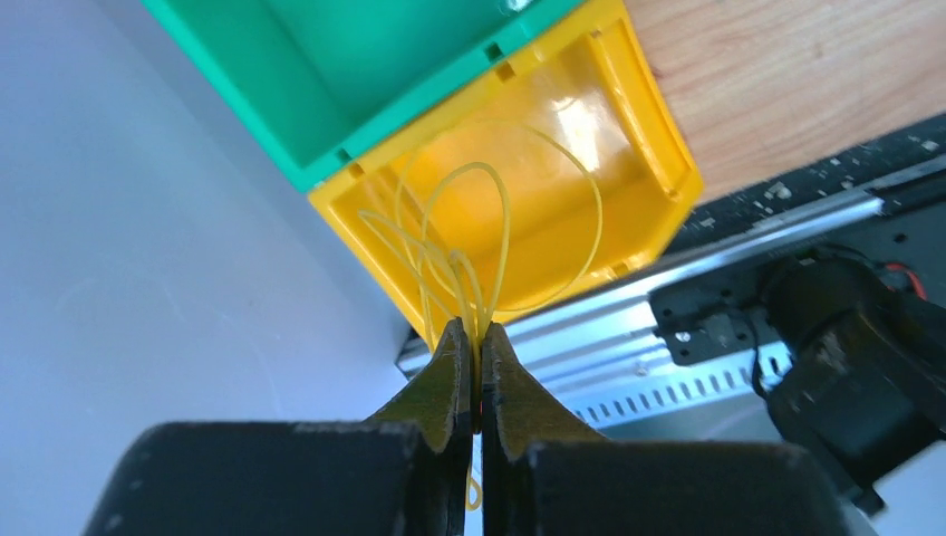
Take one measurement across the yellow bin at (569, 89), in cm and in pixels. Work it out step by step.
Actual size ~ 12.0 cm
Opposite edges: (459, 91), (592, 287)
Size in the image = sqrt((592 - 459)**2 + (287 - 91)**2) = 237 px
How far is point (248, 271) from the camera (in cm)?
31.2
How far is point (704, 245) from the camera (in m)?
0.337
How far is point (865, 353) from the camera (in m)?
0.205
